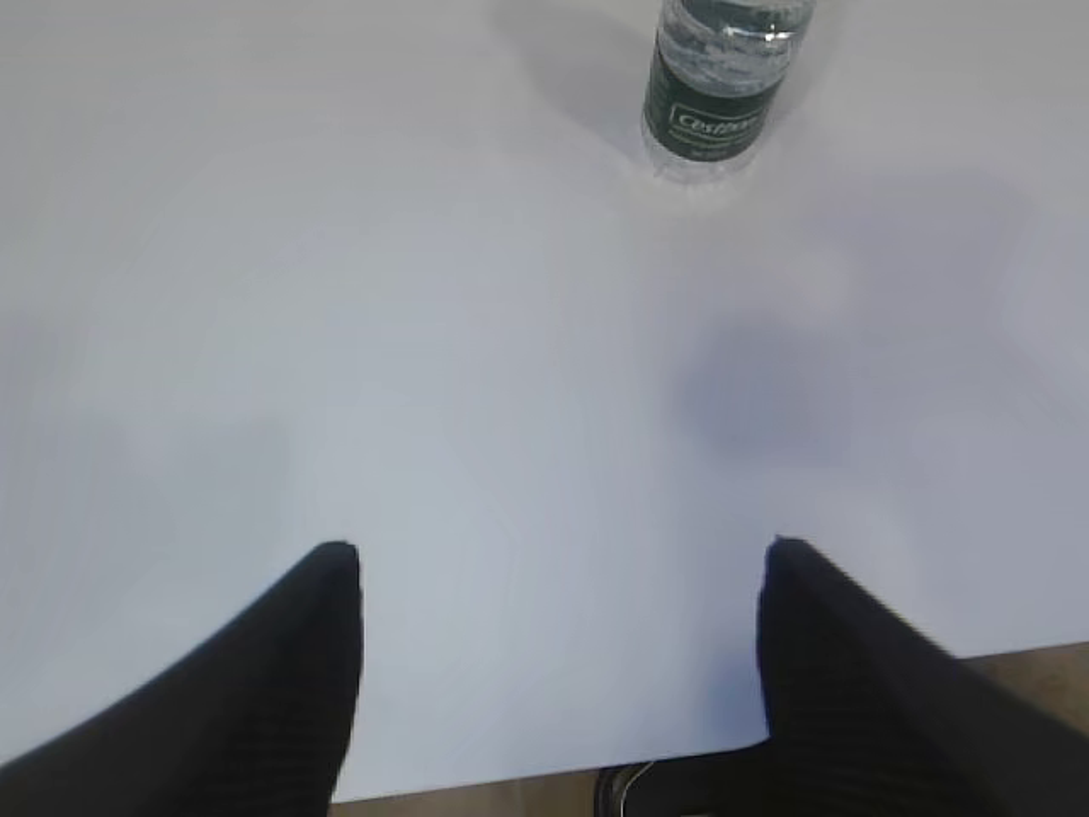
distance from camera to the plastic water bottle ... 13 inches
